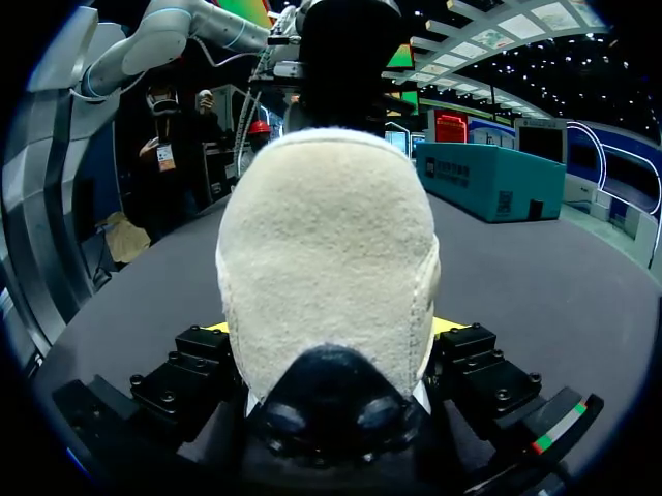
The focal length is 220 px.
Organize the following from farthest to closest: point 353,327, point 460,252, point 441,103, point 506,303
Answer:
1. point 441,103
2. point 460,252
3. point 506,303
4. point 353,327

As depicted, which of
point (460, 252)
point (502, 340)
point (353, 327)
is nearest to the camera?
point (353, 327)

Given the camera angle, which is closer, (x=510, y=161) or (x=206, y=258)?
(x=206, y=258)

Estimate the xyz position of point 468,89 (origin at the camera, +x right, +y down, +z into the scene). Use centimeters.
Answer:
(428.0, -478.1, 490.4)

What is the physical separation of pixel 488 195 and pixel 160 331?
491 millimetres

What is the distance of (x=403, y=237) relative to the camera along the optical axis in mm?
57

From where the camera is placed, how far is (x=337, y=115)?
154 mm

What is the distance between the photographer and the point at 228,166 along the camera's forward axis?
2.062m

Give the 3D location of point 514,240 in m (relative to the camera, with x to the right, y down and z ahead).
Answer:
(0.279, 0.005, 0.258)

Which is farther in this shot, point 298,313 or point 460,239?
point 460,239

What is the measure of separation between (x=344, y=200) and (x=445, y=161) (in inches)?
19.96

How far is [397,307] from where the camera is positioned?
0.180ft

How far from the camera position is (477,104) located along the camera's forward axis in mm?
5139

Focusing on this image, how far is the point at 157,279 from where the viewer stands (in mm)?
205

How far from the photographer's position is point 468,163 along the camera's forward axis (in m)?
0.367

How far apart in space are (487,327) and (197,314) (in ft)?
0.787

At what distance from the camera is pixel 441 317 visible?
148mm

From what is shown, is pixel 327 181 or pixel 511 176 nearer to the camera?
pixel 327 181

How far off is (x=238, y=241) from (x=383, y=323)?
46 millimetres

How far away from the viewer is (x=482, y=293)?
0.165 m

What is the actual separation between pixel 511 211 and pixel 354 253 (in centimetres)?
42.7

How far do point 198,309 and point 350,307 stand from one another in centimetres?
17.5

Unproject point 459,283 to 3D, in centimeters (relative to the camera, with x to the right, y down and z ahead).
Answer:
(12.0, 4.5, 18.4)
